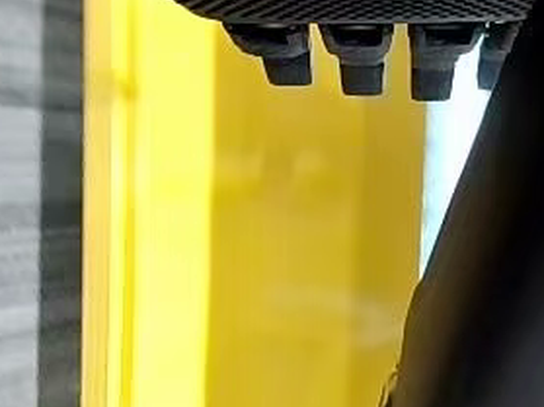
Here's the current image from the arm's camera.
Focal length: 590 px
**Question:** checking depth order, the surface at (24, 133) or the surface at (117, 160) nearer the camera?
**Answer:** the surface at (117, 160)

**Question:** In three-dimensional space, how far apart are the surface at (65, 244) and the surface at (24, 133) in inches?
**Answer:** 4.9 inches

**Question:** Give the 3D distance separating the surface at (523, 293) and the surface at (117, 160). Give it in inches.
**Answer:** 19.5 inches

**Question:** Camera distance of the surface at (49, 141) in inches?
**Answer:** 26.3 inches

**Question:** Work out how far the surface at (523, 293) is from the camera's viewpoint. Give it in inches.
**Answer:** 2.9 inches

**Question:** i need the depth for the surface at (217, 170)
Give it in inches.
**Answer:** 23.3 inches

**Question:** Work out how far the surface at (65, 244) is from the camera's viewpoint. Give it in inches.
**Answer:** 27.3 inches

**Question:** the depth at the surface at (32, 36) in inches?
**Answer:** 25.1 inches

